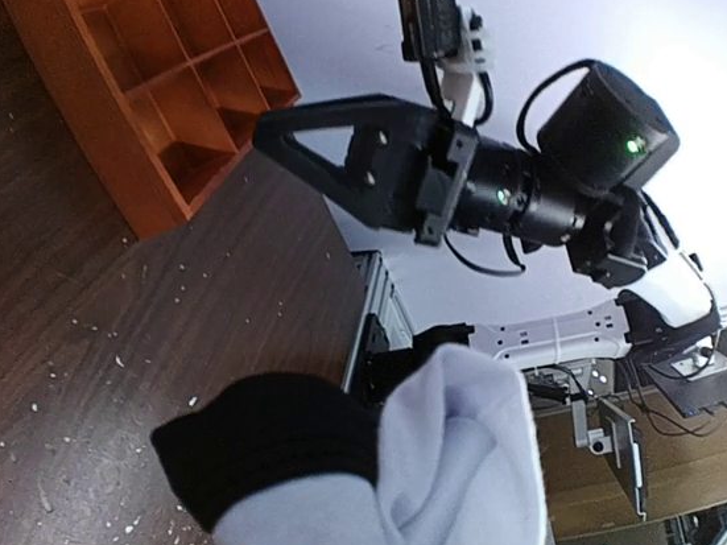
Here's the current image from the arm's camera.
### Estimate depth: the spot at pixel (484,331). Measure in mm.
about 529 mm

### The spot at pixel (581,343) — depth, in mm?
about 458 mm

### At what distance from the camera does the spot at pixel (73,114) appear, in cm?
about 22.6 cm

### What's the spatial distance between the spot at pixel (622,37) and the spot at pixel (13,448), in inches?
about 28.0 in

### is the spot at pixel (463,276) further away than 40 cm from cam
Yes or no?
yes

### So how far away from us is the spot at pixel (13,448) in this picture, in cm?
about 15.9 cm

